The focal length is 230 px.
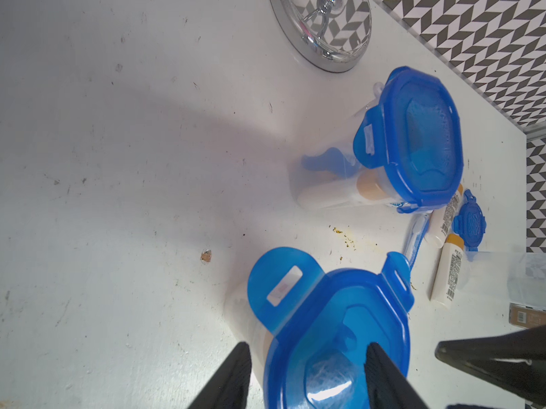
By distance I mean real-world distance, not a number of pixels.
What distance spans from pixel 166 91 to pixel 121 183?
88 millimetres

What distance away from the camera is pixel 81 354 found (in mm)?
183

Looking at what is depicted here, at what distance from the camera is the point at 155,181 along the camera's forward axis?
0.215 m

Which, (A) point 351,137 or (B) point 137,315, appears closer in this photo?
(A) point 351,137

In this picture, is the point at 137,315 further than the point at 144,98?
No

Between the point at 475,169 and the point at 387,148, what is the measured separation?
462 mm

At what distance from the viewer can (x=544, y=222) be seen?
1.752ft

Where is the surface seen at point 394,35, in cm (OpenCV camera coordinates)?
(20.3, -26.1, 37.7)

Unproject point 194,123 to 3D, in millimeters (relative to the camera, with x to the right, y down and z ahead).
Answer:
(-73, -71, 234)

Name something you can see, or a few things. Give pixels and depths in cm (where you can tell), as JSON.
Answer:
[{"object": "empty jar", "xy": [540, 283], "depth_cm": 27.1}, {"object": "loose lid", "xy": [469, 223], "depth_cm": 40.2}, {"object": "wire rack", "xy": [325, 38]}, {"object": "toothbrush", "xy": [416, 235], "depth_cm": 33.7}]

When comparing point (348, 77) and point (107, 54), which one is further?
point (348, 77)

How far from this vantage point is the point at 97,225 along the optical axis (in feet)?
0.643

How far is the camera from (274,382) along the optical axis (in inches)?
3.80

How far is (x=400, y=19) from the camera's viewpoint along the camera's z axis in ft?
1.283

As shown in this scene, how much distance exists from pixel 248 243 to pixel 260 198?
0.154 ft

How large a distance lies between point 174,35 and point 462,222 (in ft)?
1.666

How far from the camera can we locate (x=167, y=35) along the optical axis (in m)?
0.234

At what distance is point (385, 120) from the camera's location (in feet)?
0.449
